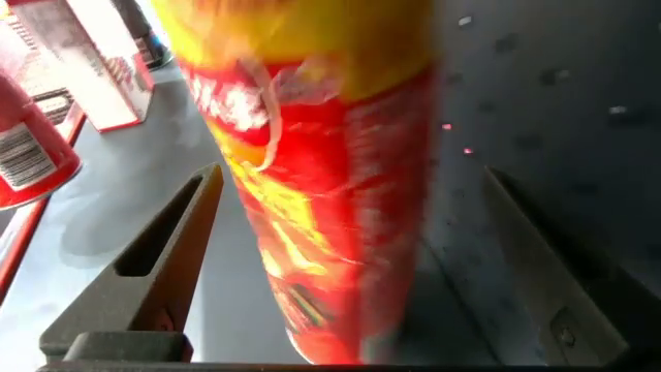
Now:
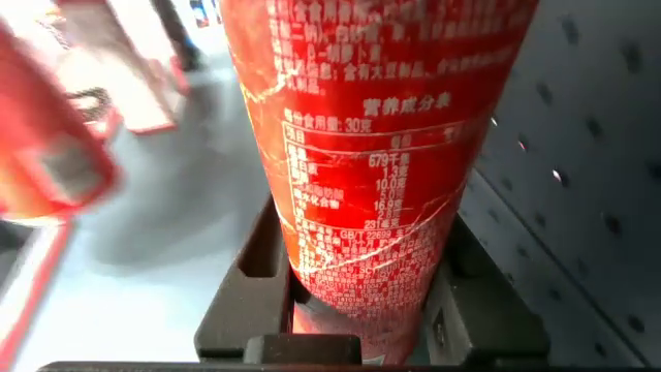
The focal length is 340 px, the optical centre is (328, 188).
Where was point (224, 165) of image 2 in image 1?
[191, 158]
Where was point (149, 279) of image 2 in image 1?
hidden
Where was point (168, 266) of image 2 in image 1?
hidden
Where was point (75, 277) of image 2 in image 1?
[44, 269]
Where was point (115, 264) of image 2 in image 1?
[83, 255]
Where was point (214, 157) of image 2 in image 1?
[181, 151]
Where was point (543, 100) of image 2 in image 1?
[461, 85]
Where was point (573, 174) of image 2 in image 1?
[486, 150]
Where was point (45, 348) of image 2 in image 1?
[15, 336]
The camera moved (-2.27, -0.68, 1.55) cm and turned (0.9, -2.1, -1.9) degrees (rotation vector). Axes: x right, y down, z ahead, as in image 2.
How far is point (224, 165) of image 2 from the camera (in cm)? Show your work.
Same point in image 1: (191, 158)
Lens distortion: small
With the camera's turn undone = (191, 158) rotated by (-0.9, 2.1, 1.9) degrees = (206, 160)
Parallax in x = 206 - 224 = -18 px
Pixels from centre = 206 - 328 = -122 px
Depth = (focal length * move right - pixels from centre * move ahead) / parallax = (340 * (-2.27) - (-122) * 1.55) / (-18) = (-771.8 - (-189.1)) / (-18) = -582.7 / (-18) = 32.4 cm
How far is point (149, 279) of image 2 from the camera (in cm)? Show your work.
Same point in image 1: hidden, so can't triangulate
Depth by eye: about 24.4 cm
